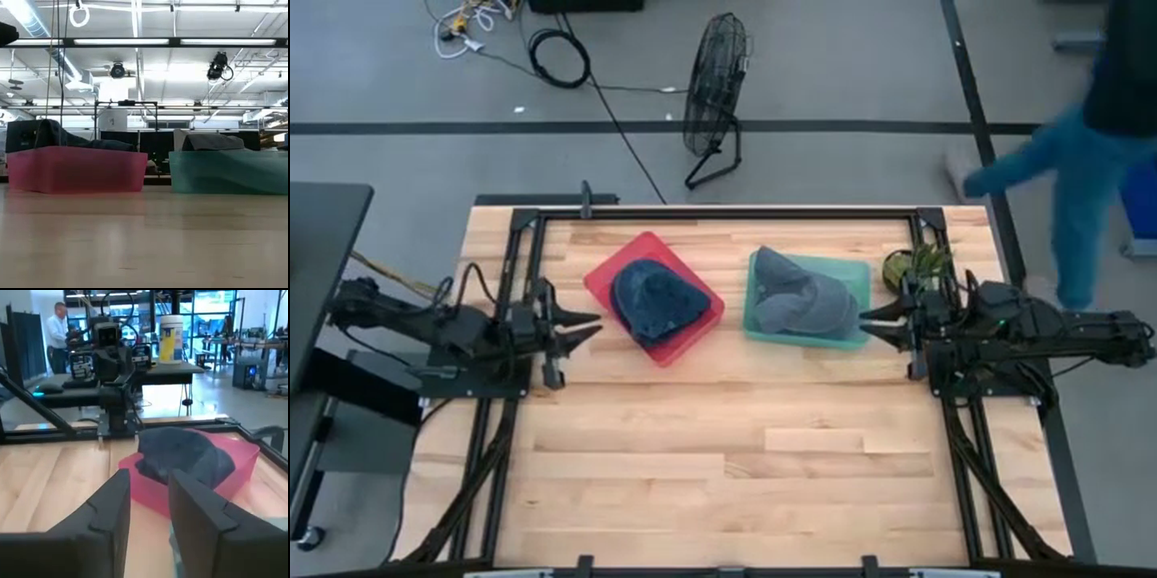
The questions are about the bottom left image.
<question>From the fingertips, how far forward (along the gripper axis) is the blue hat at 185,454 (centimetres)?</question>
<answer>36.0 centimetres</answer>
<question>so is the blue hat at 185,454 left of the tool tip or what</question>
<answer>no</answer>
